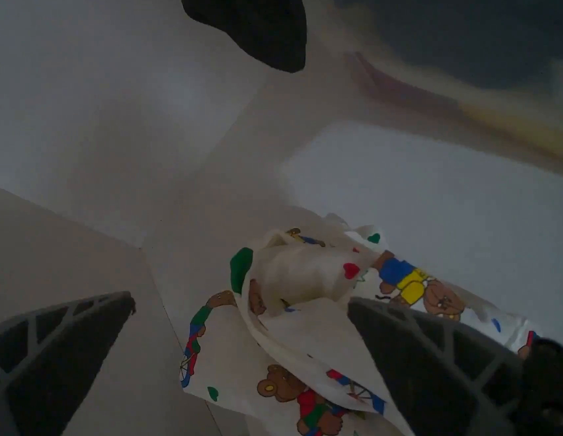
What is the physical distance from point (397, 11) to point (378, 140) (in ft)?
0.42

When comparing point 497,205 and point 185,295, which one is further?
point 185,295

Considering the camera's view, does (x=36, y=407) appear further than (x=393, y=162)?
No

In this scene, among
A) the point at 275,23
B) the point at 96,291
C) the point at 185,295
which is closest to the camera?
the point at 275,23

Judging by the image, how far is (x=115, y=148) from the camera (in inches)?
15.96

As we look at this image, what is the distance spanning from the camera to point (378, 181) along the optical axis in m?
0.30

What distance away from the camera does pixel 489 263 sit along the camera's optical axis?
0.23 metres

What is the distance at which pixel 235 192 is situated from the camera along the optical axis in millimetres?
423

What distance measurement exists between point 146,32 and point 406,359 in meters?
0.43

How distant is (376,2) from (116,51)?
0.993 feet

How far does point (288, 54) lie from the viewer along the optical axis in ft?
0.68

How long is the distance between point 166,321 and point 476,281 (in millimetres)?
334

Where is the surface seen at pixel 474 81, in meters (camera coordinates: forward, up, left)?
(0.221, 0.096, -0.139)

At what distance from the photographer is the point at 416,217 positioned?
27.2cm

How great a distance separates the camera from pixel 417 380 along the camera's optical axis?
0.251 feet

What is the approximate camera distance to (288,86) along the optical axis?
1.484 feet

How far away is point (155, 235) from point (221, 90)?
9.89 inches

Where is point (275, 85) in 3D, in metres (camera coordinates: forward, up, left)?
(0.474, 0.199, 0.005)

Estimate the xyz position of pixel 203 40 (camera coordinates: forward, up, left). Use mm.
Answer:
(411, 242, 102)

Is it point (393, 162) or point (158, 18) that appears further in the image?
point (158, 18)

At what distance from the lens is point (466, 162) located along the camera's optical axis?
0.861ft

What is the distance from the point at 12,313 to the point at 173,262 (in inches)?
8.95

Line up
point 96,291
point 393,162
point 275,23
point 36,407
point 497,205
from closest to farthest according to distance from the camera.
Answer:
1. point 36,407
2. point 275,23
3. point 497,205
4. point 393,162
5. point 96,291
